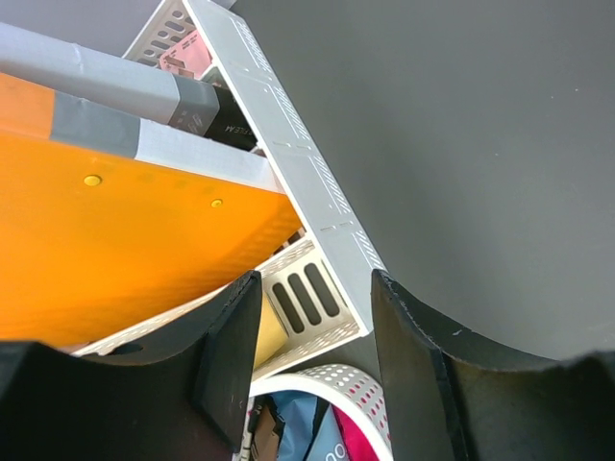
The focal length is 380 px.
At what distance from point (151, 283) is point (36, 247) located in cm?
11.1

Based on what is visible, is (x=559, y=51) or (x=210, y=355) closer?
(x=210, y=355)

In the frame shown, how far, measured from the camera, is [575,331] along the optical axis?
0.923 feet

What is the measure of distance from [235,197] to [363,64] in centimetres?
16.9

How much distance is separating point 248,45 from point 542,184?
0.287 metres

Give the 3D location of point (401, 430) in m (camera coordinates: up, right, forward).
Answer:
(-0.051, 0.023, 0.096)

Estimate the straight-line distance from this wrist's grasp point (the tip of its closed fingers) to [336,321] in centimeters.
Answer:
23.3

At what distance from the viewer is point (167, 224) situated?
0.881ft

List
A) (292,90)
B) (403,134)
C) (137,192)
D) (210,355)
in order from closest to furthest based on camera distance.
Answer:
(210,355)
(137,192)
(403,134)
(292,90)

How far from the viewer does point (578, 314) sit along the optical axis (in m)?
0.279

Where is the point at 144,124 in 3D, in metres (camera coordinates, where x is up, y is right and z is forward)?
(0.060, -0.095, 0.210)

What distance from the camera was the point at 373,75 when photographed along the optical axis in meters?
0.331

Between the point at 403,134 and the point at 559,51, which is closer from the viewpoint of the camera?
the point at 559,51

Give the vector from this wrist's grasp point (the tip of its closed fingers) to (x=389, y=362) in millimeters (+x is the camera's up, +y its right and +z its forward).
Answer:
(-20, 22, -39)

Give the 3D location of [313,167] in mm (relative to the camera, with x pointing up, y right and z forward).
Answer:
(57, 1, 338)

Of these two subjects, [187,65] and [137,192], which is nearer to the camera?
[137,192]

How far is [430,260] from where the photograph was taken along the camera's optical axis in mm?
327

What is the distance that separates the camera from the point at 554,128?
27.2 cm

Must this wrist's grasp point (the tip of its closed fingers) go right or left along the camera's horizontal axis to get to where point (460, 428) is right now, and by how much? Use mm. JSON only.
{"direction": "right", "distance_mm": 24}

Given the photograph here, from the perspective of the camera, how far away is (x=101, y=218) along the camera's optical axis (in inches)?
9.13

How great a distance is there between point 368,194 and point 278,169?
3.92 inches

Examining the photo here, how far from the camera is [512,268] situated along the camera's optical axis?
11.68 inches

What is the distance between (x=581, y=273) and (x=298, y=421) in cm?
27.7

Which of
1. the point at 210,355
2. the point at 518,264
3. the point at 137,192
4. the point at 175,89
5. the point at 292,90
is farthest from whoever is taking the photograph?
the point at 292,90

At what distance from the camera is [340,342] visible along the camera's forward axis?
27.7 cm

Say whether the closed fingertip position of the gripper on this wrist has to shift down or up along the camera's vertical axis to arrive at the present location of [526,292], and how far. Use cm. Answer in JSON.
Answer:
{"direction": "down", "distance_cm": 2.9}

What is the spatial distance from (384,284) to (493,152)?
221mm
